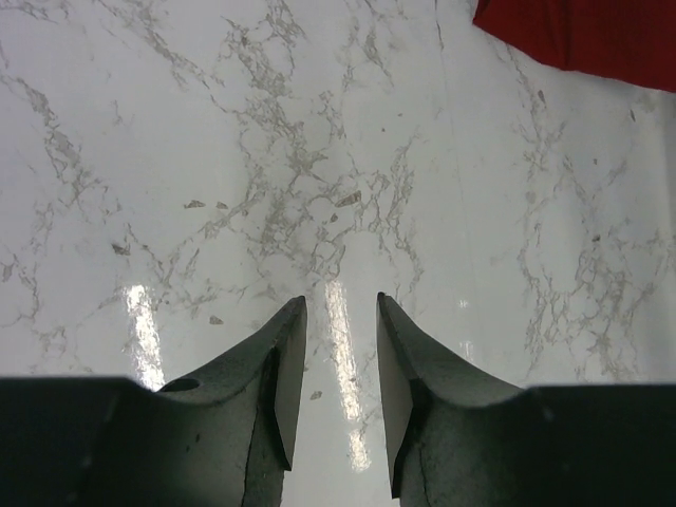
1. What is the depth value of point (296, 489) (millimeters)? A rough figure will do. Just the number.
341
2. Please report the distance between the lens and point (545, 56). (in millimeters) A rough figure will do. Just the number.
420
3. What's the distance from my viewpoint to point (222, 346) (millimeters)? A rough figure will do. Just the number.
324
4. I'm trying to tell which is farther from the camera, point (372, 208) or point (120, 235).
point (372, 208)
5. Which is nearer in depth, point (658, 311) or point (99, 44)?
point (99, 44)
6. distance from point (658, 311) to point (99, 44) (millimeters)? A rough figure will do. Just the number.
608
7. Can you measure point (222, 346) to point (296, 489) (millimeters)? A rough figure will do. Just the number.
136
